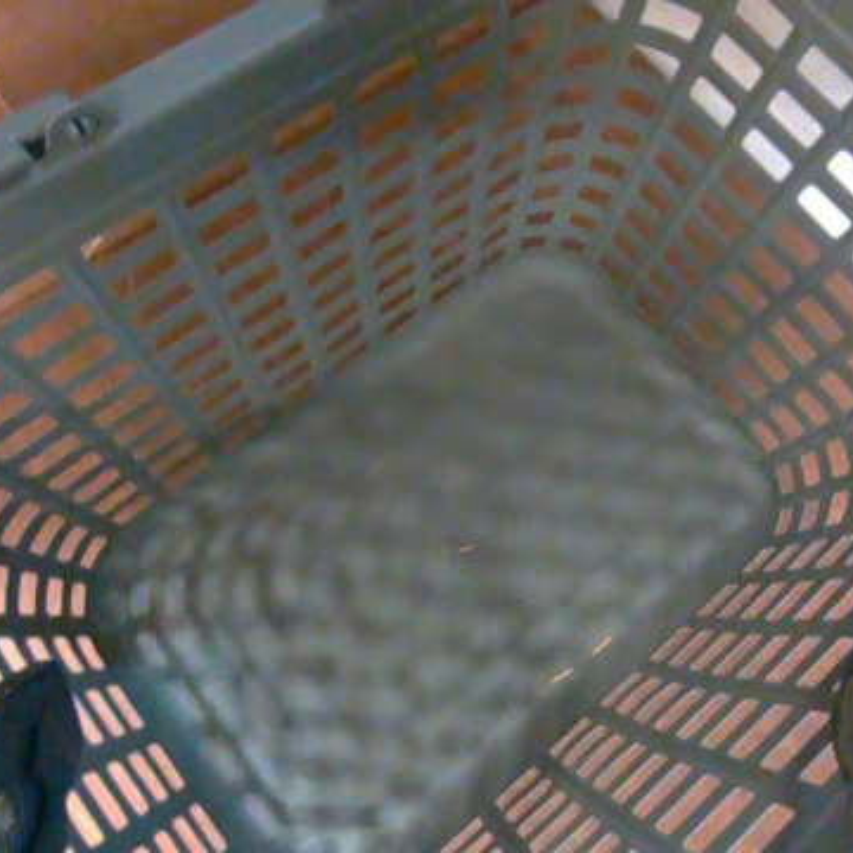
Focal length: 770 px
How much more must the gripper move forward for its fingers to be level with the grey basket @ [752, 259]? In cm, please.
29.9 cm or so.
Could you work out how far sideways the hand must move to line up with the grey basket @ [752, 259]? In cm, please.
Probably 14.0 cm right.
